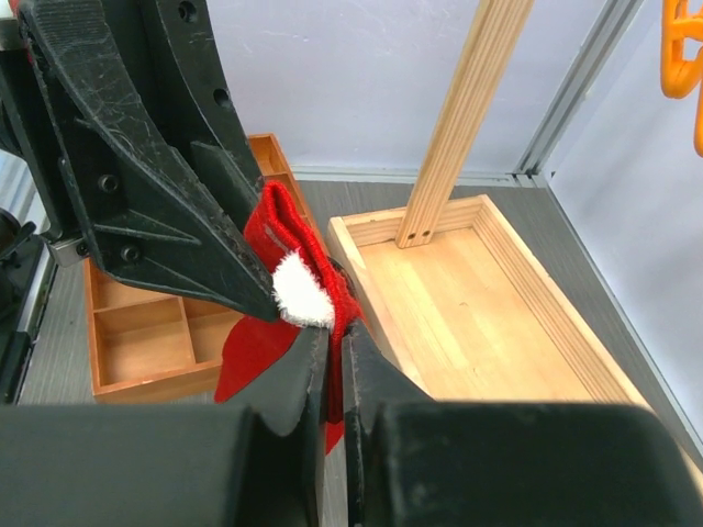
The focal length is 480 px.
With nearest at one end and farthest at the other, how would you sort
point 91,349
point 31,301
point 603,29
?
point 91,349 → point 31,301 → point 603,29

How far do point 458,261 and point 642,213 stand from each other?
25.2 cm

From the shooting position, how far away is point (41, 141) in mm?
167

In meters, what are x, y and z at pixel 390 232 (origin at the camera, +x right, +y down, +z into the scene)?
(0.051, -0.041, 0.627)

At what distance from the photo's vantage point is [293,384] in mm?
90

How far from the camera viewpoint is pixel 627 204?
2.158ft

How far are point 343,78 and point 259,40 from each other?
128mm

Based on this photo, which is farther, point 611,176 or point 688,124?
point 611,176

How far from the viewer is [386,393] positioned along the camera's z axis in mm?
86

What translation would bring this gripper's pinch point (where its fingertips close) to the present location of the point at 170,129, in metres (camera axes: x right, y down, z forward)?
(-0.064, -0.072, 0.033)

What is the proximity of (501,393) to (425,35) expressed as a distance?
0.478 meters

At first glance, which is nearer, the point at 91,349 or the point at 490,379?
the point at 91,349

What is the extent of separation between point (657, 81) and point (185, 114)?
2.143 feet

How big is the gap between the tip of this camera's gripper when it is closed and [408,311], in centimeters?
43.3

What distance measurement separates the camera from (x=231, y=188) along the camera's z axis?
0.573 ft

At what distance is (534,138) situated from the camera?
81.7 cm

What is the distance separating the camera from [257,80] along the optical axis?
0.668 metres

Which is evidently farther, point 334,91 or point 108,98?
point 334,91

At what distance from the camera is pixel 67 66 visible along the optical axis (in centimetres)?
14.1

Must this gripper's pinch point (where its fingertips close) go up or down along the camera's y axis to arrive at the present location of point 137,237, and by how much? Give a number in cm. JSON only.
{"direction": "up", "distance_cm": 3.0}

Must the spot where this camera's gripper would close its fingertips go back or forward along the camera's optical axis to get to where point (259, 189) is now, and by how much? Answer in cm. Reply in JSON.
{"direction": "forward", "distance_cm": 2.7}

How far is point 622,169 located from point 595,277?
155 mm

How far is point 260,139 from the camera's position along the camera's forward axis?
0.676 metres

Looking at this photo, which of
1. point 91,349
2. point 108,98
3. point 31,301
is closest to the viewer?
point 108,98

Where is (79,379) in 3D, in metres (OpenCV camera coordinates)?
(-0.268, 0.114, 0.460)

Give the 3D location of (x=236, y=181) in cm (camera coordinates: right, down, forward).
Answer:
(-4.2, -3.0, 17.3)

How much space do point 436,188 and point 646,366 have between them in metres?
0.342
